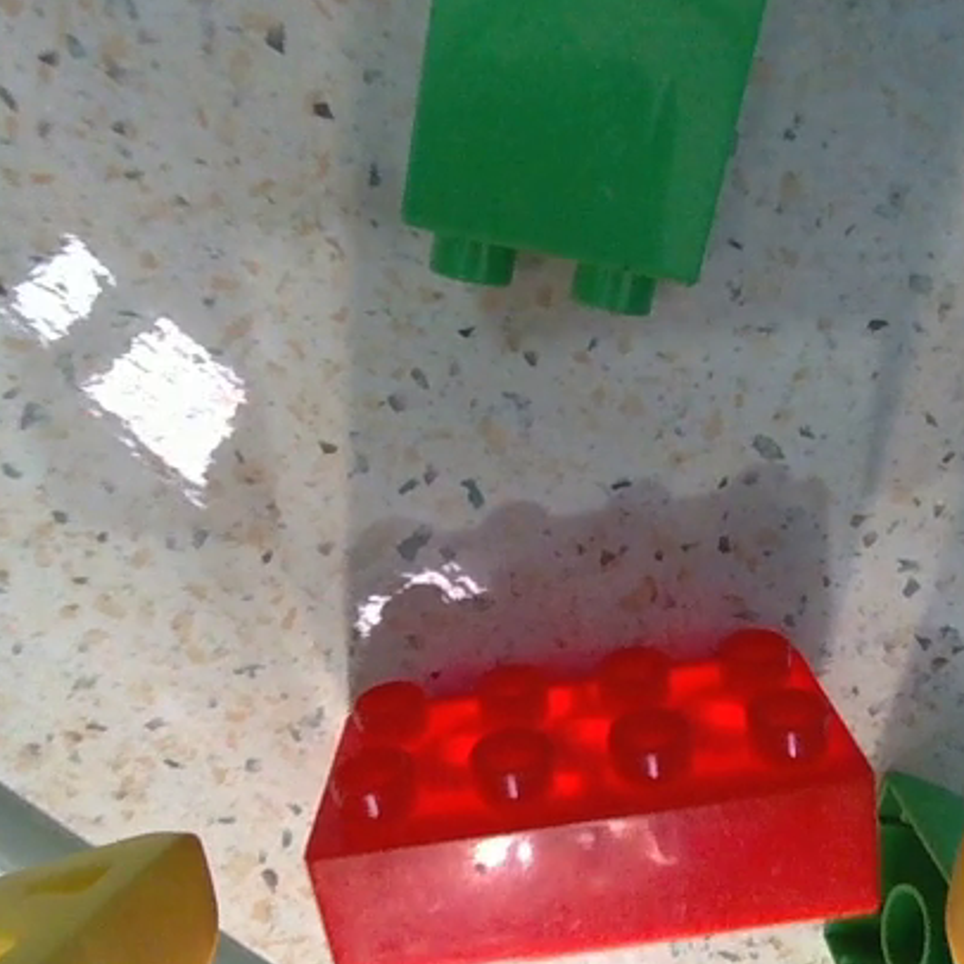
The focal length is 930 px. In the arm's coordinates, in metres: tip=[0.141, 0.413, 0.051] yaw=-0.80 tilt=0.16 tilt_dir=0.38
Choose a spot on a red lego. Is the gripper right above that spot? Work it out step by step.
Red lego: pixel (533, 815)
Where the gripper would land: (572, 804)
Gap right in the picture ≈ -0.004 m
Gap up in the picture ≈ -0.001 m
Picture right, in the arm's axes = (cos(yaw), sin(yaw)) = (cos(-0.80), sin(-0.80)) = (0.697, -0.717)
Picture up, in the arm's axes = (-sin(yaw), cos(yaw)) = (0.717, 0.697)
Move = gap right × picture right + gap up × picture up = -0.004 × (0.697, -0.717) + (-0.001) × (0.717, 0.697) = (-0.004, 0.002) m
Goal = tip + move = (0.141, 0.413) + (-0.004, 0.002) = (0.137, 0.415) m
Length of the move = √((-0.004)² + 0.002²) = 0.004 m
Lined up (within 0.02 m)? 0.004 < 0.02, so yes
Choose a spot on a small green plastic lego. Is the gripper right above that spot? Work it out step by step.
Small green plastic lego: pixel (891, 958)
Where the gripper would land: (572, 804)
Gap right in the picture ≈ 0.045 m
Gap up in the picture ≈ -0.035 m
Picture right, in the arm's axes = (cos(yaw), sin(yaw)) = (cos(-0.80), sin(-0.80)) = (0.697, -0.717)
Picture up, in the arm's axes = (-sin(yaw), cos(yaw)) = (0.717, 0.697)
Move = gap right × picture right + gap up × picture up = 0.045 × (0.697, -0.717) + (-0.035) × (0.717, 0.697) = (0.006, -0.057) m
Goal = tip + move = (0.141, 0.413) + (0.006, -0.057) = (0.147, 0.356) m
Length of the move = √(0.006² + (-0.057)²) = 0.057 m
Lined up (within 0.02 m)? 0.057 ≥ 0.02, so no
